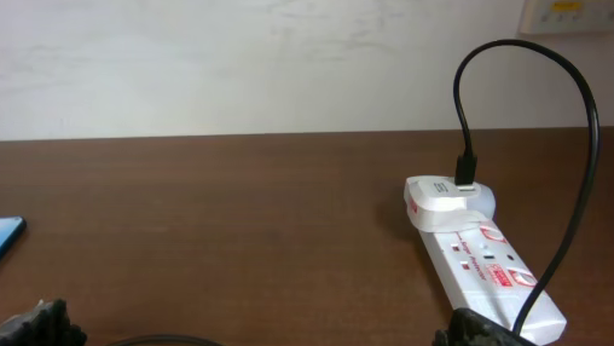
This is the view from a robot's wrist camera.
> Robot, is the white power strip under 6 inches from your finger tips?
nope
